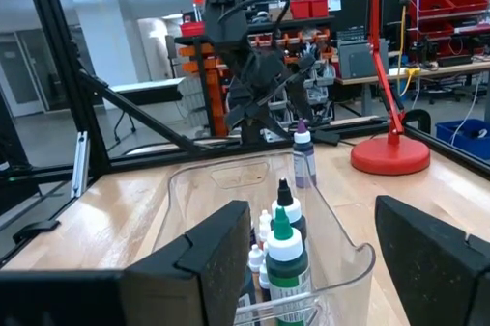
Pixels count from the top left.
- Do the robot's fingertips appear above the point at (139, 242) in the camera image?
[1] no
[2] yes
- [2]
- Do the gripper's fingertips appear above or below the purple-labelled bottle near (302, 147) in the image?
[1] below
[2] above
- [1]
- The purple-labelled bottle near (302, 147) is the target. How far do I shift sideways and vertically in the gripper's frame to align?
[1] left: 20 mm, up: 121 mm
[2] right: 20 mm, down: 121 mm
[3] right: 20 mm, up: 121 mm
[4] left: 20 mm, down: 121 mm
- [2]
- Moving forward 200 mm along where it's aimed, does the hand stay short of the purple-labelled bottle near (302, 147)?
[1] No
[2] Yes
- [2]
